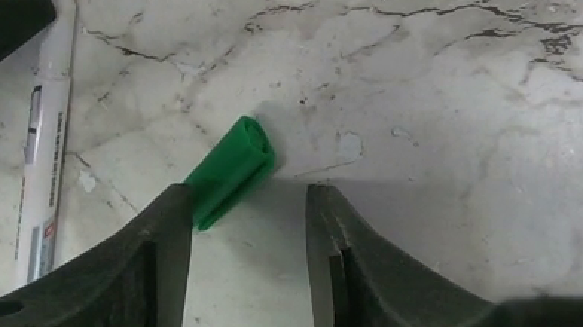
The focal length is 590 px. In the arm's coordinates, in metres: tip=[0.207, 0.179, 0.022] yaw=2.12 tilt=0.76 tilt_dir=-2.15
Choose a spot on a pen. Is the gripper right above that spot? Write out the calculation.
Pen: at (51, 91)
Where the gripper would land: (259, 188)
Error right in the picture ≈ -0.061 m
Error up in the picture ≈ 0.023 m
Picture right, in the arm's axes = (cos(yaw), sin(yaw)) = (cos(2.12), sin(2.12)) = (-0.522, 0.853)
Picture up, in the arm's axes = (-sin(yaw), cos(yaw)) = (-0.853, -0.522)
Move = error right · picture right + error up · picture up = -0.061 · (-0.522, 0.853) + 0.023 · (-0.853, -0.522) = (0.012, -0.064) m
New position = tip + move = (0.207, 0.179) + (0.012, -0.064) = (0.219, 0.115) m
Length of the move = √(0.012² + (-0.064)²) = 0.065 m
Lined up (within 0.02 m)? 0.065 ≥ 0.02, so no
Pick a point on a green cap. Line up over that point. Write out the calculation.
Green cap: at (241, 159)
Where the gripper would land: (259, 188)
Error right in the picture ≈ -0.003 m
Error up in the picture ≈ 0.009 m
Picture right, in the arm's axes = (cos(yaw), sin(yaw)) = (cos(2.12), sin(2.12)) = (-0.522, 0.853)
Picture up, in the arm's axes = (-sin(yaw), cos(yaw)) = (-0.853, -0.522)
Move = error right · picture right + error up · picture up = -0.003 · (-0.522, 0.853) + 0.009 · (-0.853, -0.522) = (-0.006, -0.007) m
New position = tip + move = (0.207, 0.179) + (-0.006, -0.007) = (0.201, 0.172) m
Length of the move = √((-0.006)² + (-0.007)²) = 0.009 m
Lined up already (within 0.02 m)? 0.009 < 0.02, so yes
